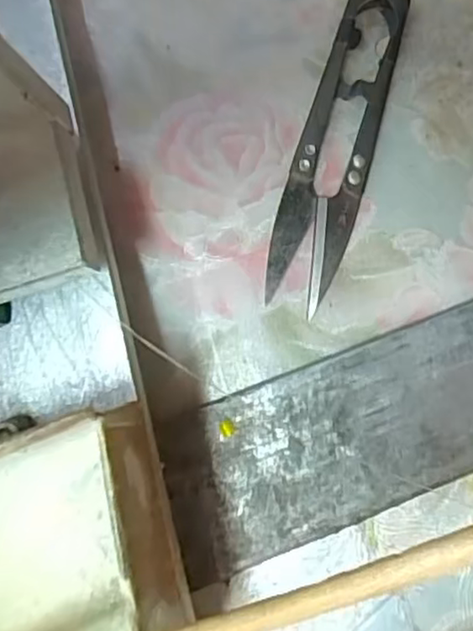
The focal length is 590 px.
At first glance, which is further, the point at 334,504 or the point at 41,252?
the point at 334,504

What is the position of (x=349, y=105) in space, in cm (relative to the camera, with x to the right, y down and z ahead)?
(3.3, -6.2, 16.5)

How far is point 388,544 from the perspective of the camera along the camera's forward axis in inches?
6.24

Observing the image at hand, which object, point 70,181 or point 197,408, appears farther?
point 197,408

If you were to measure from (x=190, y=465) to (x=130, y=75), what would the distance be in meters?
0.110

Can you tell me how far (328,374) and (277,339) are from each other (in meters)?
0.017

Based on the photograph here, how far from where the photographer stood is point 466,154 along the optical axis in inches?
6.36

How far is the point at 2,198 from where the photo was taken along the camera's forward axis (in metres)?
0.133

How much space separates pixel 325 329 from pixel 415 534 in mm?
53

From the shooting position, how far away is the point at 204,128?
0.556ft

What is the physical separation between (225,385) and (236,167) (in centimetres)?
5.9

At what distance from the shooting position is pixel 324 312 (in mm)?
165

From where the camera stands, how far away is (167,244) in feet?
0.556

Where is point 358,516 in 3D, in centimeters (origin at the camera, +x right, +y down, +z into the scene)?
(3.1, 4.7, 15.7)

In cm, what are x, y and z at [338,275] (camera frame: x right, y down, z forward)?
(2.8, -1.1, 16.4)

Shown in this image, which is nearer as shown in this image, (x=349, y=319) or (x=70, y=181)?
(x=70, y=181)

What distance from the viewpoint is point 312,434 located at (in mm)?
159

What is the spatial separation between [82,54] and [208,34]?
3.9 centimetres

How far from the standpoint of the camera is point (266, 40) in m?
0.171

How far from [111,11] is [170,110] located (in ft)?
0.129

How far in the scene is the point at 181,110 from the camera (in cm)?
17.1
